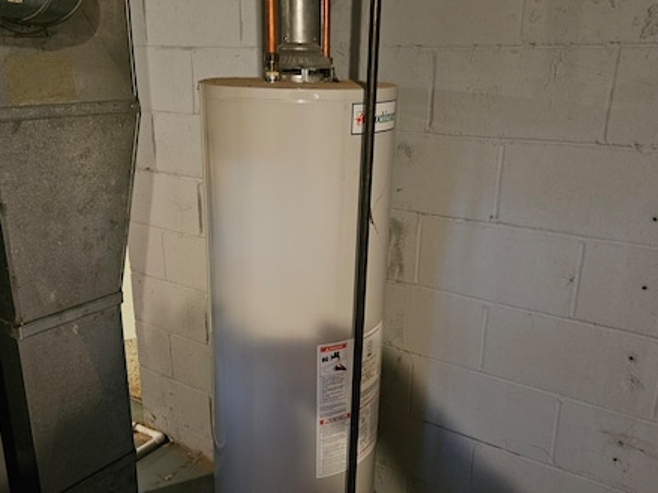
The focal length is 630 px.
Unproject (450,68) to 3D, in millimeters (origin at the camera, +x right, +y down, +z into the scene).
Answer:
(271, -398, 1429)

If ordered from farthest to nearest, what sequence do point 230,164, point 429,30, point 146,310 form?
point 146,310 → point 429,30 → point 230,164

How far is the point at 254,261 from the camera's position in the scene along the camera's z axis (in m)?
1.25

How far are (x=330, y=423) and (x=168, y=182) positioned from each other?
3.37ft

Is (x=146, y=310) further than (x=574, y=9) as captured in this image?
Yes

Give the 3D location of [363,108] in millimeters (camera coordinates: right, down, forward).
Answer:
(64, -256, 1182)

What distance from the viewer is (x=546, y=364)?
147 centimetres

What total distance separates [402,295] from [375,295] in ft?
0.87

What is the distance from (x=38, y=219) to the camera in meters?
1.35

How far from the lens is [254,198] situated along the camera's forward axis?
1.21 metres

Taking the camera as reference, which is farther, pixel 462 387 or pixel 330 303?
pixel 462 387

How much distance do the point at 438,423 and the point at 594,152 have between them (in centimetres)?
79

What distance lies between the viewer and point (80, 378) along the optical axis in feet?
4.98

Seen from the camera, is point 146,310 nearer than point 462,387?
No

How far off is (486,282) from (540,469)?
0.49 meters

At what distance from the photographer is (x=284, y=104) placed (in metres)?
1.14

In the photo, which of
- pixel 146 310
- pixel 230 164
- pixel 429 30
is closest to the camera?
pixel 230 164

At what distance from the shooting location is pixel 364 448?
57.8 inches

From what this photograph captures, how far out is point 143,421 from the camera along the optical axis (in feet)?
8.02

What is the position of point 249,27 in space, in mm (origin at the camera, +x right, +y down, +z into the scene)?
(-213, -584, 1698)

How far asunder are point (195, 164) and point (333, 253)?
837mm

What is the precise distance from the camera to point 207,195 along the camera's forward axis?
1308mm

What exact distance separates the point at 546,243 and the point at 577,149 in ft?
0.70
